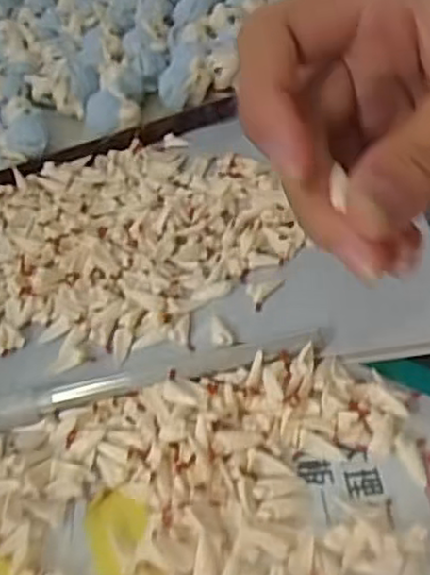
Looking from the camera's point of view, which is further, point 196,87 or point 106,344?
point 196,87

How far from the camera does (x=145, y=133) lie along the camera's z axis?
1.166 ft

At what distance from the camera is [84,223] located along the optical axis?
0.309 meters

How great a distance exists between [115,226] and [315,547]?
0.540 ft

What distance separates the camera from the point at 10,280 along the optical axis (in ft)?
0.936

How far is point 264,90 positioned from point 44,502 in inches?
5.53

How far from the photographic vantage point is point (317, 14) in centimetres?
17.7

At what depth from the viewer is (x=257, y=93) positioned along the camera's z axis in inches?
6.70

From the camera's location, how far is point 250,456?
21.7cm

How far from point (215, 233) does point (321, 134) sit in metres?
0.114

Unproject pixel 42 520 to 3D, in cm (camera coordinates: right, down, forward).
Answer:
(-5.2, 7.1, 21.2)

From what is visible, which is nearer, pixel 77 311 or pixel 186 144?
pixel 77 311

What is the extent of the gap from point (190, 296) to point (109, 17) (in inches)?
9.75

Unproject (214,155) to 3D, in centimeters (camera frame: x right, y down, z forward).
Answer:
(0.0, -6.5, 34.1)

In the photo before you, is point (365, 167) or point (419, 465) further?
point (419, 465)

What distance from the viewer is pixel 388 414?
0.736 ft

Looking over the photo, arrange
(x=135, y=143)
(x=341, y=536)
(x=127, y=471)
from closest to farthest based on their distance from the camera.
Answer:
(x=341, y=536), (x=127, y=471), (x=135, y=143)

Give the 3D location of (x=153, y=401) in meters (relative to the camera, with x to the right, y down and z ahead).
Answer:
(-0.021, 0.038, 0.234)

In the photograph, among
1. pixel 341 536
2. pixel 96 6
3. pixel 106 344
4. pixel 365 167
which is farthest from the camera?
pixel 96 6

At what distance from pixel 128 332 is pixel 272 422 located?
2.63 inches

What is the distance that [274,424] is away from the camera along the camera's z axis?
0.227 meters

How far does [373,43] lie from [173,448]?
0.134 m

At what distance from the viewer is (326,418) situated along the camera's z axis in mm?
224
